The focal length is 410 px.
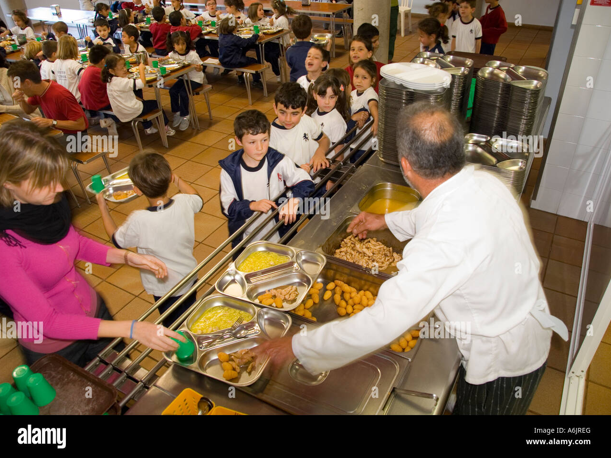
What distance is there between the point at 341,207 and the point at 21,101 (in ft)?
15.1

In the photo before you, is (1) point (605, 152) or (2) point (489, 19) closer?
(1) point (605, 152)

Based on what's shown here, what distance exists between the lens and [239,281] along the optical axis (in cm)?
207

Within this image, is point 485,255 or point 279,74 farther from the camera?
point 279,74

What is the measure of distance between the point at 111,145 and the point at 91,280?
10.0ft

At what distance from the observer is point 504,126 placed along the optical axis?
9.05ft

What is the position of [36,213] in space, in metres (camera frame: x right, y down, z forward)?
(-1.15, -0.07, 1.75)

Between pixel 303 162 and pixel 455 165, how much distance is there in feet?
6.32

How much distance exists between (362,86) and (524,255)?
276cm

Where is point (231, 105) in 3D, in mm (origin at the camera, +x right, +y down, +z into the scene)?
(-1306, -2171, 7242)

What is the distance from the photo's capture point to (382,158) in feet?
9.57

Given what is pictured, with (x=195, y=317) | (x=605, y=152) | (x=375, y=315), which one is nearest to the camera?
(x=375, y=315)

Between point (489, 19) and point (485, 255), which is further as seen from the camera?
point (489, 19)

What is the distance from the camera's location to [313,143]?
338 centimetres

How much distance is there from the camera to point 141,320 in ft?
5.53

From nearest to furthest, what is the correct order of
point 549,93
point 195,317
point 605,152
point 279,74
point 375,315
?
point 375,315 < point 195,317 < point 605,152 < point 549,93 < point 279,74

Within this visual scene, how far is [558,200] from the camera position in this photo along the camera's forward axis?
170 inches

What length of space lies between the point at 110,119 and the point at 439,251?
5740 millimetres

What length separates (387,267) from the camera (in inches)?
89.0

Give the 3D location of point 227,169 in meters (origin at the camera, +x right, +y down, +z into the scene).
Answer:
(-0.51, -0.39, 2.67)

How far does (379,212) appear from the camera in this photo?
269cm

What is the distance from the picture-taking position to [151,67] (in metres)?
6.10
